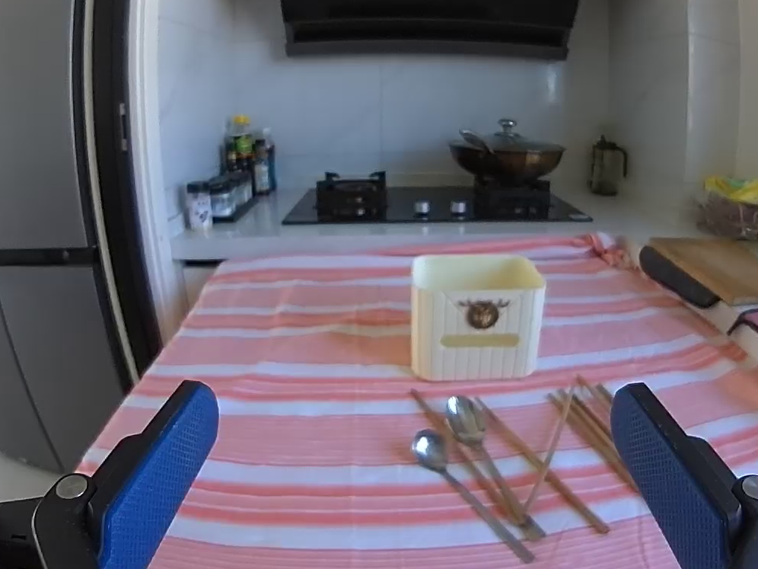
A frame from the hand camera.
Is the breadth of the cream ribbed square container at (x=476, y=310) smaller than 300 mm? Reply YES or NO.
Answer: YES
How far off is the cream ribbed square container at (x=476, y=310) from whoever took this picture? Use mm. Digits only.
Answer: 546
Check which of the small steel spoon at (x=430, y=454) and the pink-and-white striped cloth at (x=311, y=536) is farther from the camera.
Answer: small steel spoon
